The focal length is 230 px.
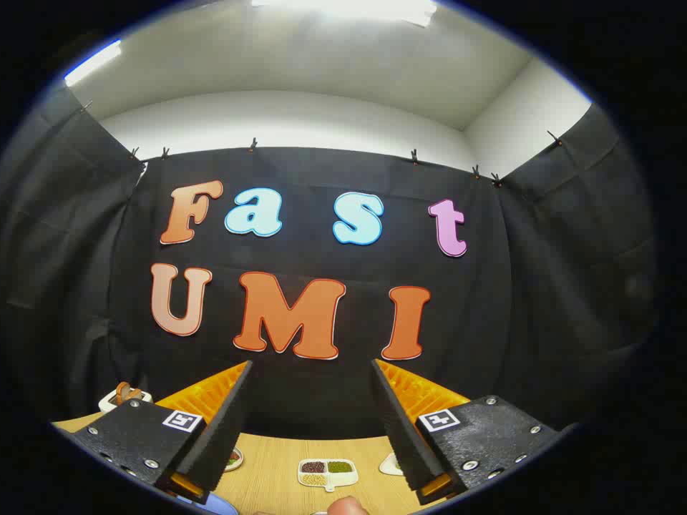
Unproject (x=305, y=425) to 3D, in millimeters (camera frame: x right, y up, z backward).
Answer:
(-115, -692, -629)

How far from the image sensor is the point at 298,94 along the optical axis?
5.560ft

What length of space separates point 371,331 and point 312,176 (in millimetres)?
769

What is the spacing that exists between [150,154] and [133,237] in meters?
1.163

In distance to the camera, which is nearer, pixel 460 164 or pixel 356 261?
pixel 356 261

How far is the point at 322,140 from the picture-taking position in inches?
60.80

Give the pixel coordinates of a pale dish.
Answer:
(391, 465)

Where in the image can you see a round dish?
[233, 458]

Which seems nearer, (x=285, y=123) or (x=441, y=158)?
(x=285, y=123)

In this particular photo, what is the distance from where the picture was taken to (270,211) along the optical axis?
891 millimetres

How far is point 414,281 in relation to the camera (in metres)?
0.834

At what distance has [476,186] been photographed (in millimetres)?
1052

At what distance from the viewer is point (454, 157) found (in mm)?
1792

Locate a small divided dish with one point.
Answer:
(328, 472)

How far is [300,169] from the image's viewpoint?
99.3 centimetres

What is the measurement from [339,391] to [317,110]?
223.2 centimetres

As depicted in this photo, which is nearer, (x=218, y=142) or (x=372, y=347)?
(x=372, y=347)

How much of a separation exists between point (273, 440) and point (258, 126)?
2187 mm

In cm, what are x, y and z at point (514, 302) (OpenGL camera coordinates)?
(78.2, -21.8, -83.1)

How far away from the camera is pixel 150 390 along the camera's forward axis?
1.937 ft

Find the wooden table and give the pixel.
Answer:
(274, 486)
